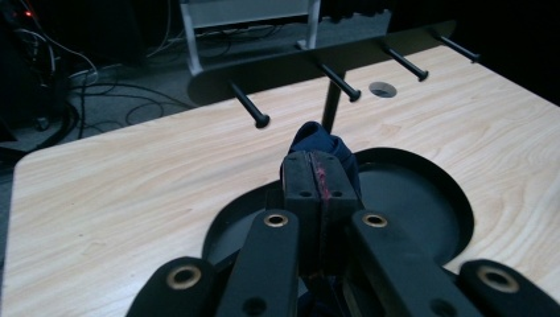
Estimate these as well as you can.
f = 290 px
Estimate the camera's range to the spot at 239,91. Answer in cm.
16.6 centimeters.
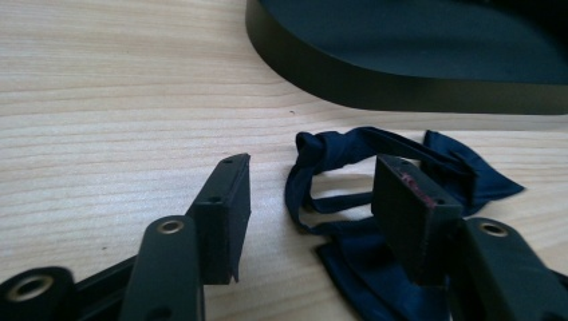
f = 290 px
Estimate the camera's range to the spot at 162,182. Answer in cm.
12.8 centimeters.
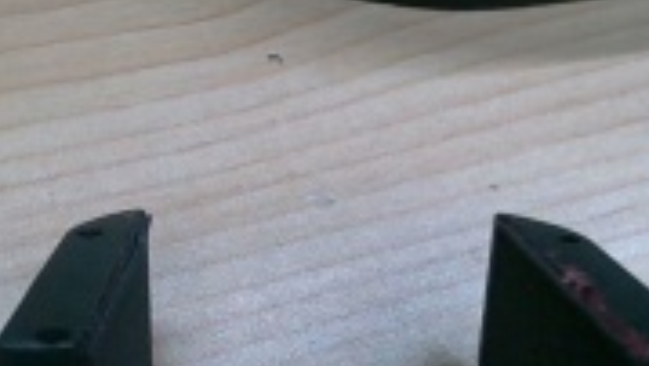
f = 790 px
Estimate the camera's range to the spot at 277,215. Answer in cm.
12.2 centimeters.
